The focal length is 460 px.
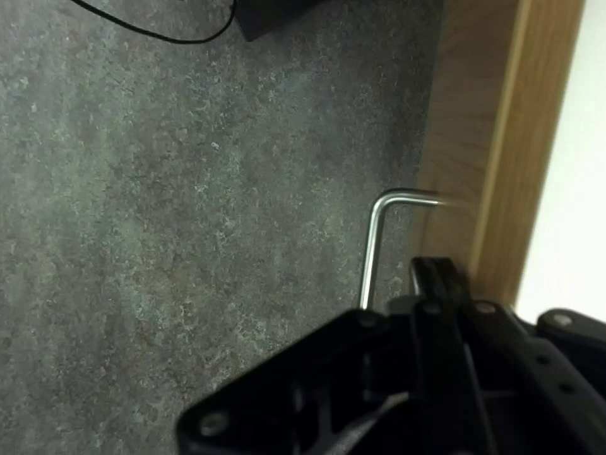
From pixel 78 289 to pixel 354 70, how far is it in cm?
81.9

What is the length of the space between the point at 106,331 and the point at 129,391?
6.74 inches

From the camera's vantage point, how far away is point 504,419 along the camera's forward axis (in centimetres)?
8.6

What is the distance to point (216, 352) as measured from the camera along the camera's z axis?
1.158 metres

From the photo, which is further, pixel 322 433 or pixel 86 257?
pixel 86 257

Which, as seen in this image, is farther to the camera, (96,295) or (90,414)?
(90,414)

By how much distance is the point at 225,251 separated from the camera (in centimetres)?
108.6

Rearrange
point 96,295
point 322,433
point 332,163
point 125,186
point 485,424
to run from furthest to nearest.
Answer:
1. point 96,295
2. point 125,186
3. point 332,163
4. point 322,433
5. point 485,424

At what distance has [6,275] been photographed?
1.162 metres

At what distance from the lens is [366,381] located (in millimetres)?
122

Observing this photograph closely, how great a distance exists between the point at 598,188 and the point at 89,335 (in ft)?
3.937

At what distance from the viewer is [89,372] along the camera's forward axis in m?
1.215

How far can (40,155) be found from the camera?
1076mm

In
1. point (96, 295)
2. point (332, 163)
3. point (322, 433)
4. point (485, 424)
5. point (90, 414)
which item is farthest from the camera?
point (90, 414)

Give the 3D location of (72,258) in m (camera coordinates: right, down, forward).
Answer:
(-0.533, 0.073, 1.134)

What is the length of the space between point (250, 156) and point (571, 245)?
83.3 centimetres

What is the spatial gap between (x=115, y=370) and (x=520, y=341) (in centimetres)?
126.2

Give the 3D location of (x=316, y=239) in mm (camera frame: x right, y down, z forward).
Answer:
(32, 26, 1052)

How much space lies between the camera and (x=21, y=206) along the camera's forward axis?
1.111 meters

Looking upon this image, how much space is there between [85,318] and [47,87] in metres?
0.536

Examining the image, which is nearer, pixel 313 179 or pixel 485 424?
pixel 485 424

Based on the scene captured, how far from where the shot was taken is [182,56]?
98.7 cm

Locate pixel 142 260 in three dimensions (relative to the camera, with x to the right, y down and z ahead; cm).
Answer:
(-36.9, 7.7, 111.6)
